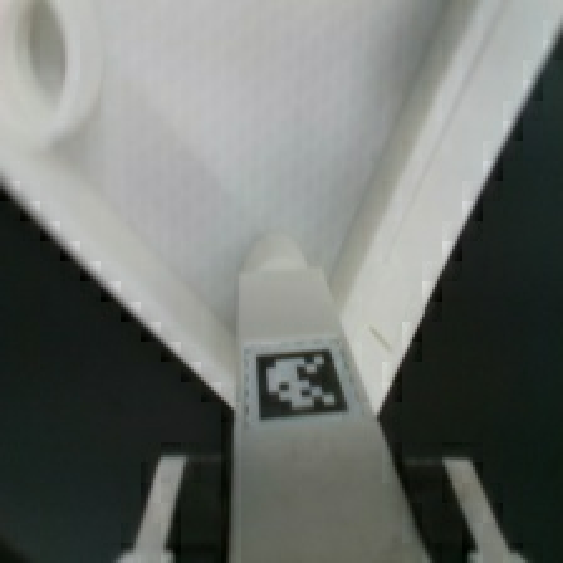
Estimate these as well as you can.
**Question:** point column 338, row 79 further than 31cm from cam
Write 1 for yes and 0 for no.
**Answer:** 0

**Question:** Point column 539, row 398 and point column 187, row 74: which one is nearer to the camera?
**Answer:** point column 187, row 74

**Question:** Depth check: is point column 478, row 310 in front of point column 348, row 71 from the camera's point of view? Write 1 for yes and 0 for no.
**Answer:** 0

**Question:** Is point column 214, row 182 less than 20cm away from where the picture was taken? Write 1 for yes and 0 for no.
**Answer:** 1

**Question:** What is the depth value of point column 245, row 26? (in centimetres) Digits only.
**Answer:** 15.8

